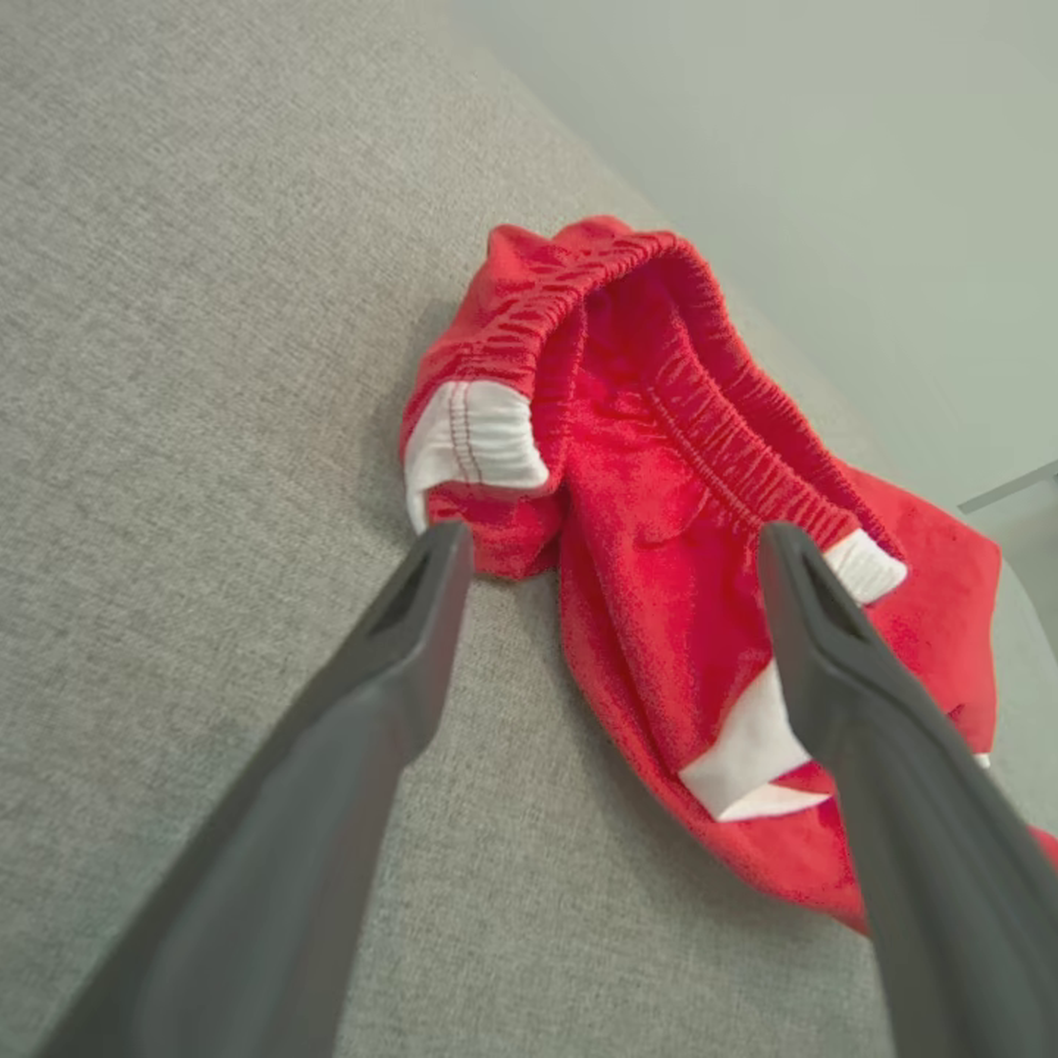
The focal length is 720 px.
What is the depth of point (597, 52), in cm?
61.1
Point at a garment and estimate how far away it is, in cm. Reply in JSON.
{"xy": [607, 438], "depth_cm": 17.7}
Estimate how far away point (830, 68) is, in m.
0.60
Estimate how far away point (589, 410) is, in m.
0.18
